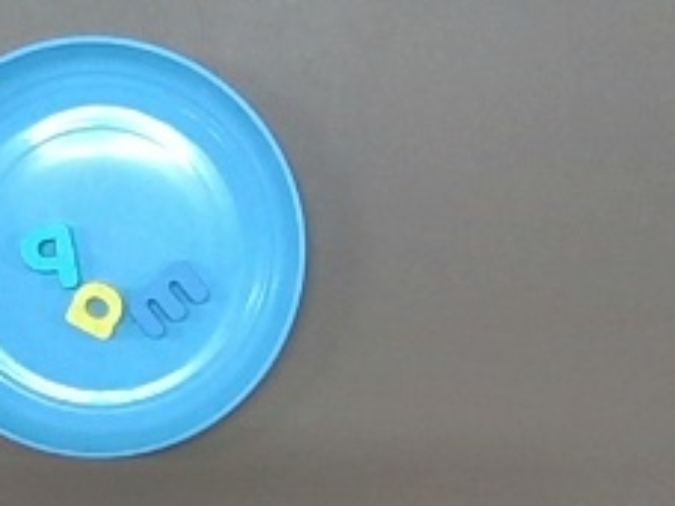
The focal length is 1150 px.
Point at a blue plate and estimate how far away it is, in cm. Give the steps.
Location: (96, 208)
Endpoints: (96, 36), (96, 457)
Size in pixels = 457 - 36 = 421 px
Physical size ≈ 19.8 cm
Distance = focal length · physical size / size in pixels = 1150 · 19.8 / 421 = 54.1 cm
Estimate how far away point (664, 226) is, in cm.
56.3
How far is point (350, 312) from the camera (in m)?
0.57
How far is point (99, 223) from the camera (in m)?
0.56
